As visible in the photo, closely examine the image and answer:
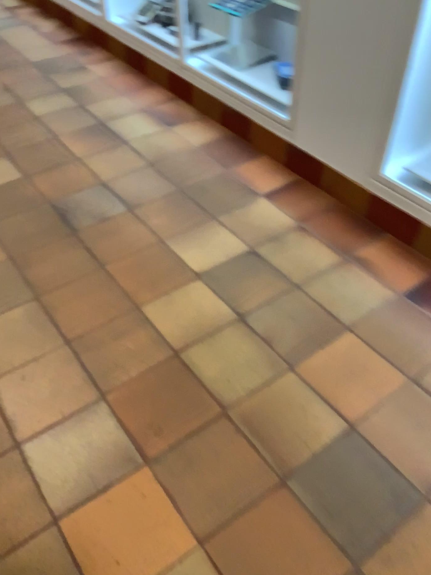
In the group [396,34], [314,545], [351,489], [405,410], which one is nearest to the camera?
[314,545]

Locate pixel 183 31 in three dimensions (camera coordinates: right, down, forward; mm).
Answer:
(-185, -1491, 2917)

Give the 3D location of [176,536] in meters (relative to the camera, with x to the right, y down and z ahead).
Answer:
(-0.09, 0.58, 1.19)

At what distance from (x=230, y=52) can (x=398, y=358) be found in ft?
6.95

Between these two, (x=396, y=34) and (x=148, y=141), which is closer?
(x=396, y=34)

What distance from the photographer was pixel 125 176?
7.44 ft

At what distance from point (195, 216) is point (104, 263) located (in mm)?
431

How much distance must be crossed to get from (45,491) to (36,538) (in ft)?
0.36

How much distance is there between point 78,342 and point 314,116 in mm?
1302

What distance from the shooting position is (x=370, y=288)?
1.76 m

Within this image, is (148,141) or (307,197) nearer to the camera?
(307,197)

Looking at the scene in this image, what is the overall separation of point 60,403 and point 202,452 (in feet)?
1.42

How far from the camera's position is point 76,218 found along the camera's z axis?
2.05 meters

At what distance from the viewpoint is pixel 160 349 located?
1569 mm

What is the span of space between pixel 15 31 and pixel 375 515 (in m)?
3.87

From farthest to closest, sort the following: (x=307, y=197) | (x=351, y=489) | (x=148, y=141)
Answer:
(x=148, y=141)
(x=307, y=197)
(x=351, y=489)

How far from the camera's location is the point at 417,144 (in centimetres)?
195

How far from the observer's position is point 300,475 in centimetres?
128

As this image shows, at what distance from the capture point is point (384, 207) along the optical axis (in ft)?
6.32

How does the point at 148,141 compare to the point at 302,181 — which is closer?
the point at 302,181

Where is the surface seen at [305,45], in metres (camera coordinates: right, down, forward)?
(0.35, -0.94, 1.94)

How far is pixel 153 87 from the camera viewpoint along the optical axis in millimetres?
2942

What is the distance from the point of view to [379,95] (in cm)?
174
